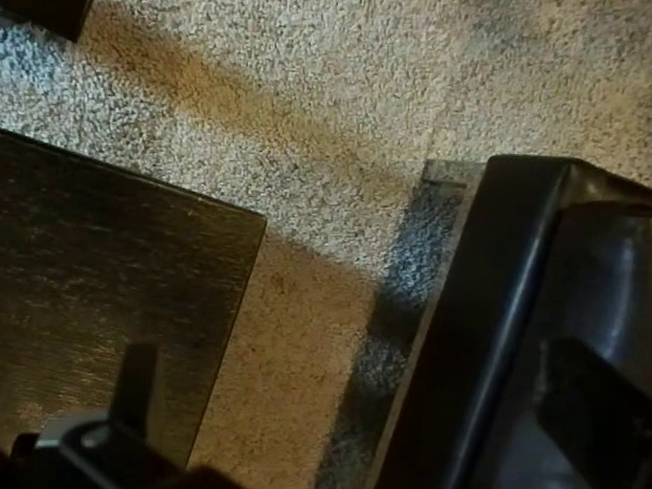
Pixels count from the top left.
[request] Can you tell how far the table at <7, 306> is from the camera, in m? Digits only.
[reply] 0.439
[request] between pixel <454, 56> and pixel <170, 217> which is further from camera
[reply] pixel <454, 56>
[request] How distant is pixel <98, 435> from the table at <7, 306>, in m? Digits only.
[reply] 0.374
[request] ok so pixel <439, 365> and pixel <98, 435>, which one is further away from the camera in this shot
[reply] pixel <439, 365>
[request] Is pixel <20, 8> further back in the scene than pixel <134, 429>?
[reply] yes
